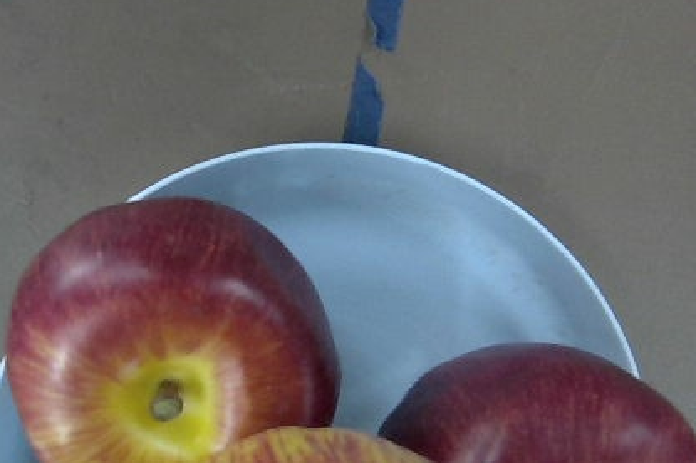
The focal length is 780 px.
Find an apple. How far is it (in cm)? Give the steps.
Position in the image: (170, 334)
Edge pixels: (23, 422), (301, 266)
Span in the image = sqrt((301 - 23)**2 + (422 - 266)**2) = 319 px
True span ~ 6.9 cm
Distance from the camera = focal length * true span / span in the image = 780 * 6.9 / 319 = 16.9 cm
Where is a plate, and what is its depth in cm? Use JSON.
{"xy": [430, 270], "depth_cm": 21.9}
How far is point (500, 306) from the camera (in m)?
0.220
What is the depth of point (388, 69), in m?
0.218
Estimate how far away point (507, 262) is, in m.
0.215
